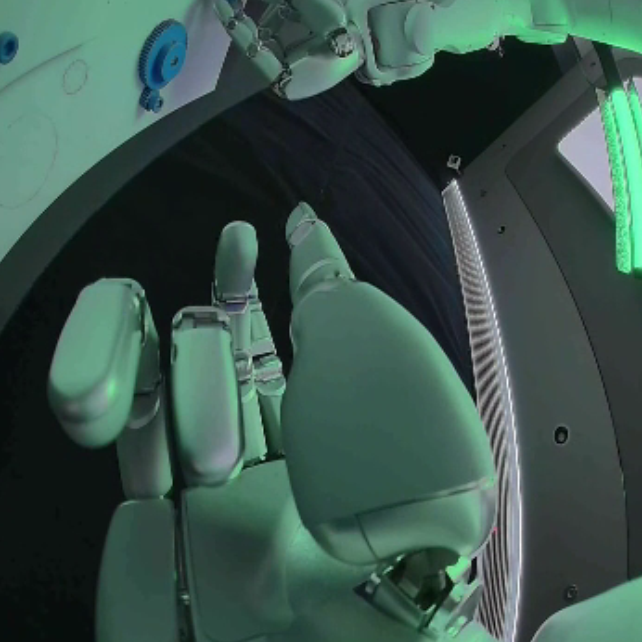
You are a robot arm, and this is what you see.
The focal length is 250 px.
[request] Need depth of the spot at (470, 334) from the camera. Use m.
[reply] approx. 1.707m
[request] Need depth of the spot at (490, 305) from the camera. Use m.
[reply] approx. 1.618m
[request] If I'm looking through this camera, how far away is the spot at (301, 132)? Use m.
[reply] approx. 1.220m
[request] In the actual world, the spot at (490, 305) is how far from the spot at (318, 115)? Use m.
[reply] approx. 1.629m
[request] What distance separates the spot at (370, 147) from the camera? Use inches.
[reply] approx. 67.6in
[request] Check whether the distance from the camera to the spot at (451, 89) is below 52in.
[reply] no
